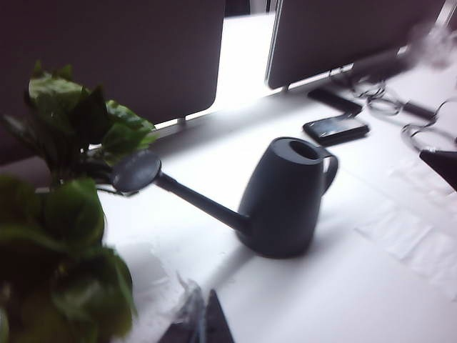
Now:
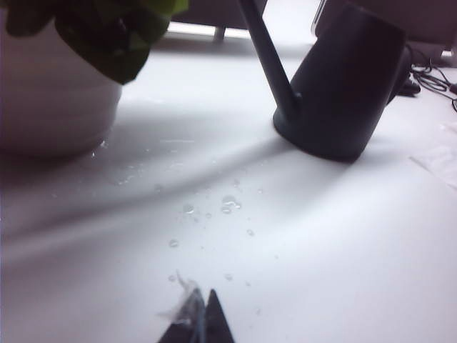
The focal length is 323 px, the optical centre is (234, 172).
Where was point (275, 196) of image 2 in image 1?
[240, 320]
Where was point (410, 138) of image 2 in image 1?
[357, 201]
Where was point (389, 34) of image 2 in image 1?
[307, 170]
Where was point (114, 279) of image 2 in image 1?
out of view
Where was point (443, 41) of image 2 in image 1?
[395, 43]
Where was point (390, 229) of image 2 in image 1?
[334, 326]
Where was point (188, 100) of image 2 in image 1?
[161, 226]
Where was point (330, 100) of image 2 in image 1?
[273, 220]
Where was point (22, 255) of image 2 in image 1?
out of view
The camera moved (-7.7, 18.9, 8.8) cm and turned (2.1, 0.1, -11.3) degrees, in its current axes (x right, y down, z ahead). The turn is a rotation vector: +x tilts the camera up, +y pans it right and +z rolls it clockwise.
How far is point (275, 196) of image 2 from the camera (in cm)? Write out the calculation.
Match in image 1: (240, 320)
Lens distortion: small
Without the rotation = (240, 320) rotated by (-2.1, -0.1, 11.3) degrees = (209, 333)
Shift in y = 333 − 196 = 137 px
Pixels from centre = 333 − 172 = 161 px
Depth = (focal length × move down − pixels from centre × move ahead) ÷ shift = (323 × 18.9 − 161 × 8.8) ÷ 137 = (6104.7 − 1416.8) ÷ 137 = 4687.9 ÷ 137 = 34.2 cm
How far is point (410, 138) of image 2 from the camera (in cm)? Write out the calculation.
Match in image 1: (357, 201)
Lens distortion: small
Without the rotation = (357, 201) rotated by (-2.1, -0.1, 11.3) degrees = (348, 237)
Shift in y = 237 − 138 = 99 px
Pixels from centre = 237 − 172 = 65 px
Depth = (focal length × move down − pixels from centre × move ahead) ÷ shift = (323 × 18.9 − 65 × 8.8) ÷ 99 = (6104.7 − 572) ÷ 99 = 5532.7 ÷ 99 = 55.9 cm
